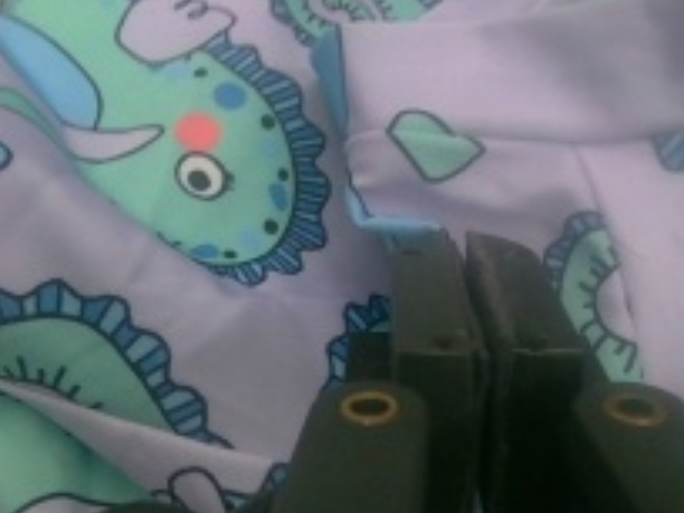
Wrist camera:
Prompt: What's the distance from my viewpoint to pixel (82, 165) (cm)?
Response: About 12.3cm.

Prompt: What's the distance from my viewpoint to the shorts at (611, 102) (cm)?
Response: About 12.6cm.

Prompt: What's the distance from my viewpoint to pixel (564, 92) (cm)?
Response: About 12.7cm.

Prompt: What's the distance from my viewpoint to pixel (182, 179) (cm)?
Response: About 12.8cm.

Prompt: What's the distance from my viewpoint to pixel (323, 112) (cm)?
Response: About 13.7cm.

Prompt: What's the distance from my viewpoint to pixel (162, 152) (cm)?
Response: About 13.1cm.

Prompt: How far from the camera would you say pixel (233, 108) is (cm)?
Response: About 13.9cm.

Prompt: If you measured straight from pixel (233, 108) to the shorts at (611, 102) with a ruler, what would you get (cm)?
Response: About 6.9cm.

